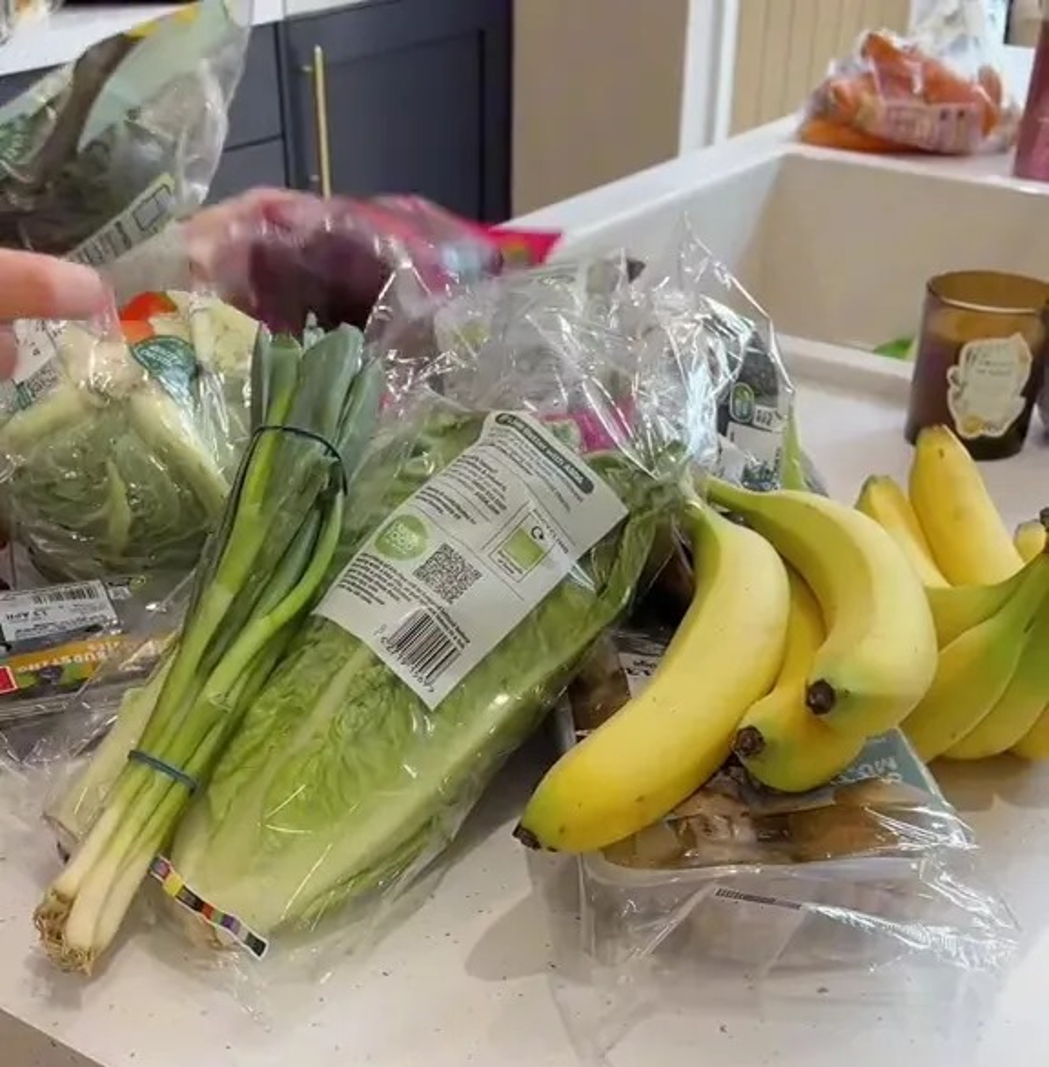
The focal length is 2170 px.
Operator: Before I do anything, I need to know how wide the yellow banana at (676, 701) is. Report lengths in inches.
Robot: 1.6
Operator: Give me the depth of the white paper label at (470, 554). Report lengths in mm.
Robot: 913
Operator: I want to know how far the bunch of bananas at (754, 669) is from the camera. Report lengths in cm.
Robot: 88.3
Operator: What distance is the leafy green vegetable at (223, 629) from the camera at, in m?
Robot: 0.909
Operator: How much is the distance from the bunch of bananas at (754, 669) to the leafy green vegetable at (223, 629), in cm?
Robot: 22.2
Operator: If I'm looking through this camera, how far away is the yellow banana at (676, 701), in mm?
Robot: 866
